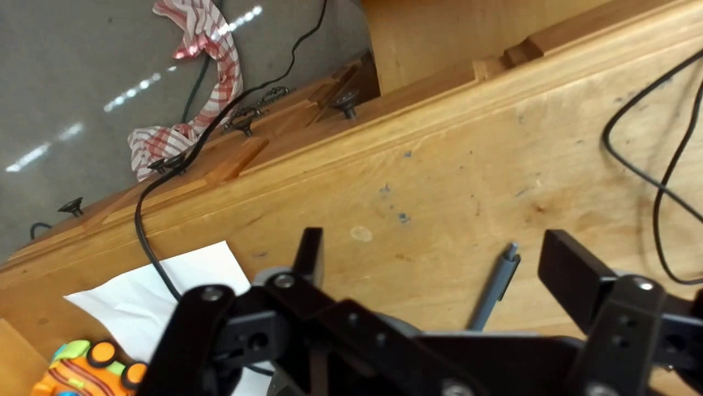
<question>Tell me the distance between the camera and the grey pen seen at (494, 286). Report lengths in centimetres. Format: JSON</question>
<answer>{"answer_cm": 29.7}</answer>
<question>Less than 20 centimeters from the camera: is that where the surface at (254, 375) is? Format: JSON</question>
<answer>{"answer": false}</answer>
<question>Please report the distance between the lens and the surface at (663, 158). Report lengths in centimetres. Format: JSON</question>
<answer>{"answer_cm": 23.4}</answer>
<question>Judging from the image, how far is the grey pen seen at (494, 286) from the surface at (483, 171) (centimetres)? Format: JSON</question>
<answer>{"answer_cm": 9.2}</answer>
<question>Say the depth of the surface at (180, 25). Report lengths in centimetres. Format: JSON</question>
<answer>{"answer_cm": 104.3}</answer>
